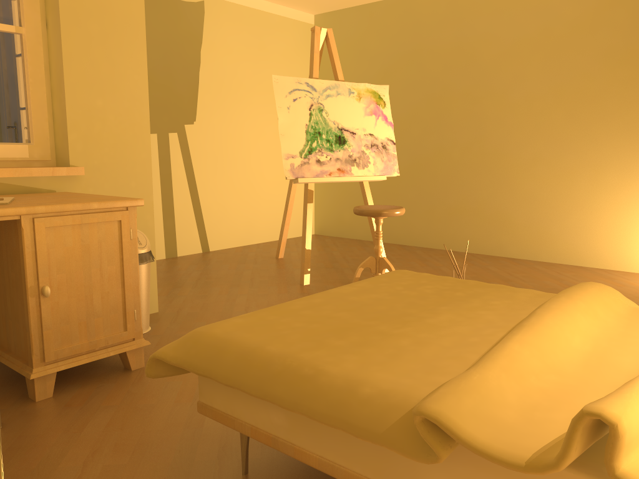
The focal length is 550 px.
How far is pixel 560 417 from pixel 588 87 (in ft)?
13.2

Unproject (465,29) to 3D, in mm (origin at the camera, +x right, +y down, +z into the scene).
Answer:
(1295, -1866, 4919)

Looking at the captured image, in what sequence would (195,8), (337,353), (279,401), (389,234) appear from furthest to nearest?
(389,234), (195,8), (337,353), (279,401)

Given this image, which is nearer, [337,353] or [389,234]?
[337,353]

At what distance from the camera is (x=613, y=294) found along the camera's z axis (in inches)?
68.7

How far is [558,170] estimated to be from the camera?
4.54 m

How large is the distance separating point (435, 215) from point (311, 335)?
4.06 metres

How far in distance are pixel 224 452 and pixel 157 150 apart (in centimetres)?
348

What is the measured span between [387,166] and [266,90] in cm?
192

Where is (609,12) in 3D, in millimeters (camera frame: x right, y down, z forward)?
(2191, -1715, 4174)

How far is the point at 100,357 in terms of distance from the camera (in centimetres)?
219

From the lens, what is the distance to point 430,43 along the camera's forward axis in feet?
16.9

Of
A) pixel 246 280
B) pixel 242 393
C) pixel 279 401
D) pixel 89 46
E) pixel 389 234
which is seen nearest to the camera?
pixel 279 401

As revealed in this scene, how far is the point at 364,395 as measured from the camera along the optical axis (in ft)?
3.71

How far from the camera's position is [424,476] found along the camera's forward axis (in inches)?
43.1

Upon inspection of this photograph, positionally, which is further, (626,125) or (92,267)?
(626,125)

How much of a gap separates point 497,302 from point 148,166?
2.07 metres

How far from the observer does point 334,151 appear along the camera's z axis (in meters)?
4.00

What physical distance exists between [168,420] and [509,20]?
4.27 metres

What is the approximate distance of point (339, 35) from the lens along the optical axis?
581cm

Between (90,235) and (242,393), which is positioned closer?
(242,393)

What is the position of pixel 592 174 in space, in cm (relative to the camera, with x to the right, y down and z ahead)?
(216, -51, 438)

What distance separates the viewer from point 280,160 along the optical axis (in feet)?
19.1
